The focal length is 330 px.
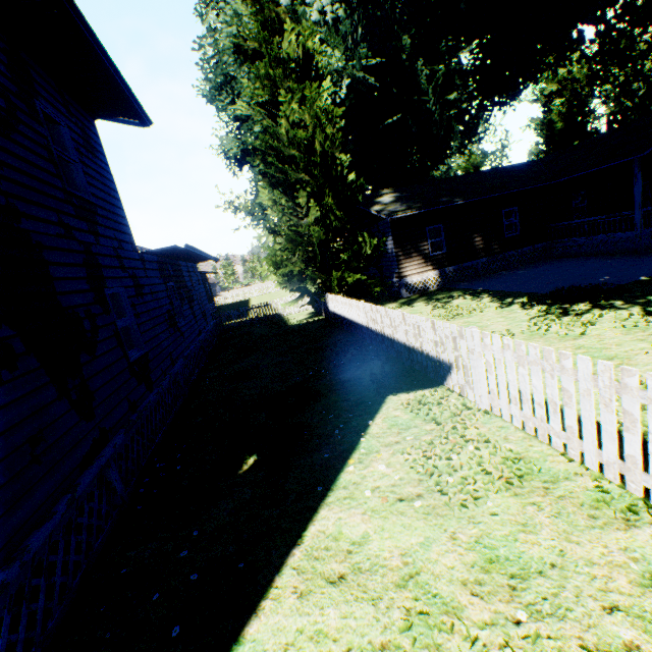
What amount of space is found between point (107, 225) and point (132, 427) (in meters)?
4.77

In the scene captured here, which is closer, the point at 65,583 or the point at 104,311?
the point at 65,583

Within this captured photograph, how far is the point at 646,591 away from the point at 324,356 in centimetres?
891

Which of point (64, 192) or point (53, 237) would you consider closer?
point (53, 237)

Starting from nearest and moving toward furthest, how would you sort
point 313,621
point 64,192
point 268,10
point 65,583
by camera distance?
1. point 313,621
2. point 65,583
3. point 64,192
4. point 268,10

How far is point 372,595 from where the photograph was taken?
311 centimetres

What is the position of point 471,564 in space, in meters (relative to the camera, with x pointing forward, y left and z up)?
(3.18, -1.42, -2.33)

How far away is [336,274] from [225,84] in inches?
1536

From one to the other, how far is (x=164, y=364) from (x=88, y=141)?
226 inches

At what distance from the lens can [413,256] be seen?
1839 centimetres

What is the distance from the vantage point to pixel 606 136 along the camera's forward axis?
758 inches

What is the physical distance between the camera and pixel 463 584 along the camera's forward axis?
3.03 metres

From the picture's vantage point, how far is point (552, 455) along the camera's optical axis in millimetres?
4324

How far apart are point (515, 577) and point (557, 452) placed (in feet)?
6.64

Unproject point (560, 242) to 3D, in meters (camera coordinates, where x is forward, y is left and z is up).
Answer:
(19.39, -13.97, 4.94)

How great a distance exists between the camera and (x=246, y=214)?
53094mm

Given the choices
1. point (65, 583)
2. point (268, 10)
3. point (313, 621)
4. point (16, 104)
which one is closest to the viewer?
point (313, 621)

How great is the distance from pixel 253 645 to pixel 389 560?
1.47 metres

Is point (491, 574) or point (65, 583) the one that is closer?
point (491, 574)

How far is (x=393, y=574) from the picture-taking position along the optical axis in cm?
327

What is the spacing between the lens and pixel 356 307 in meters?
11.7

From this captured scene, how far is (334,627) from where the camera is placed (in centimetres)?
292

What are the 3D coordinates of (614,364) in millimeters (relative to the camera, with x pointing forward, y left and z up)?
(6246, -5534, -732)
